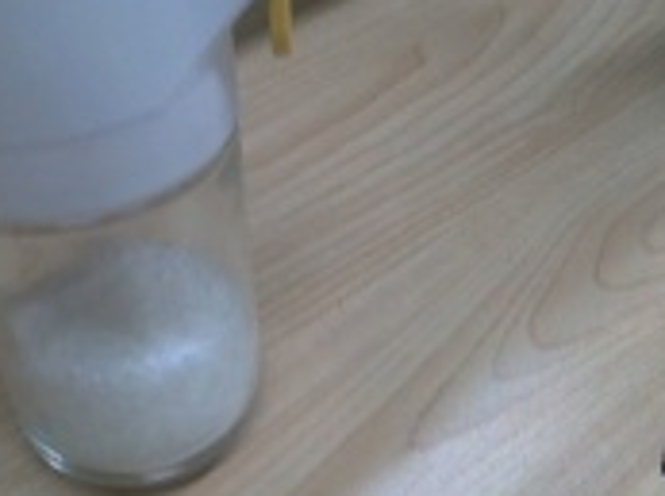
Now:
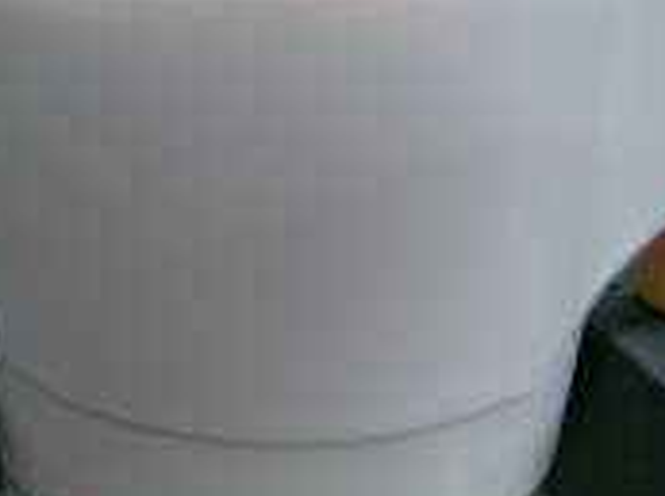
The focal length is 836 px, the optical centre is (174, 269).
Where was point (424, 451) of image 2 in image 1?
moved
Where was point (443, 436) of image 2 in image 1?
moved
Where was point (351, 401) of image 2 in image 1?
moved
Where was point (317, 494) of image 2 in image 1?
moved
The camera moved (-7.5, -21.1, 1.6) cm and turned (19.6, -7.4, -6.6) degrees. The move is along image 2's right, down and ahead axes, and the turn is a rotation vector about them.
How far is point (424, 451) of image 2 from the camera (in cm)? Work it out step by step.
Same point in image 1: it moved, so can't triangulate
Estimated depth: about 5.5 cm
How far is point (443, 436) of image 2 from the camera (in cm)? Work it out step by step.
Same point in image 1: it moved, so can't triangulate
Estimated depth: about 5.5 cm
